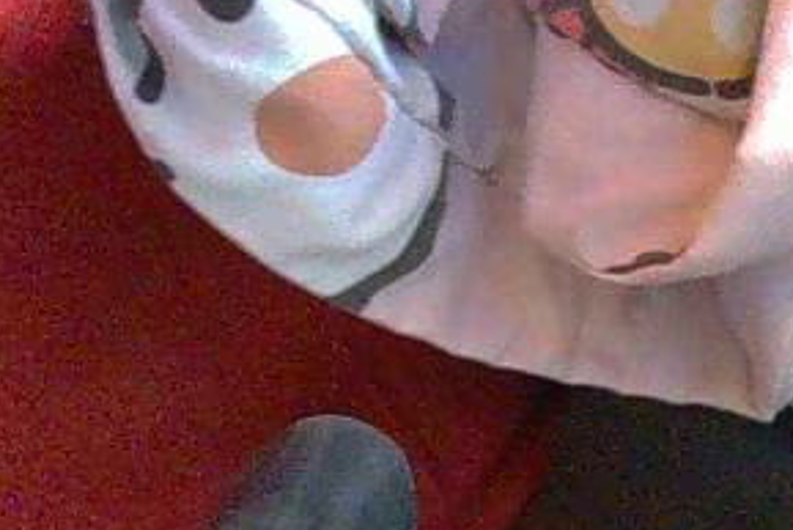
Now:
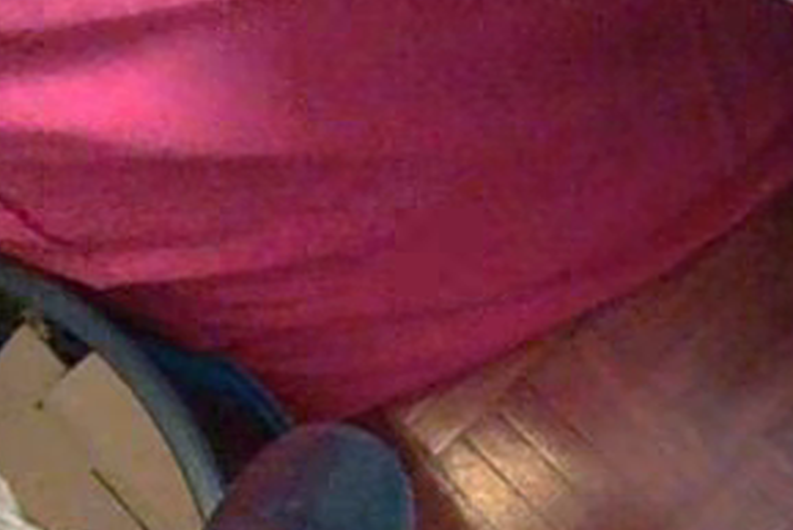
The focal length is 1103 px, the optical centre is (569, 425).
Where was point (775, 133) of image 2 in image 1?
[480, 473]
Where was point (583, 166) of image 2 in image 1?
out of view
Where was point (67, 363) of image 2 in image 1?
out of view
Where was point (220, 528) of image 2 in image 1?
on the gripper
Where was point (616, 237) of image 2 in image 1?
out of view
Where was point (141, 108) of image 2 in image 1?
out of view
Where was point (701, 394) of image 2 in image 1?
out of view
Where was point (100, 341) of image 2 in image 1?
out of view
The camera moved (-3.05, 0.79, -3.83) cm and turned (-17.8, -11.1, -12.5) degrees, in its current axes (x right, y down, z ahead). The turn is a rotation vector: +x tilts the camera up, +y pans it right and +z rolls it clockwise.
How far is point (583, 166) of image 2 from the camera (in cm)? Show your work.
In image 1: out of view, so can't triangulate
Depth by eye ≈ 44.7 cm
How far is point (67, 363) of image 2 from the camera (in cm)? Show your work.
In image 1: out of view, so can't triangulate
Depth by eye ≈ 45.0 cm
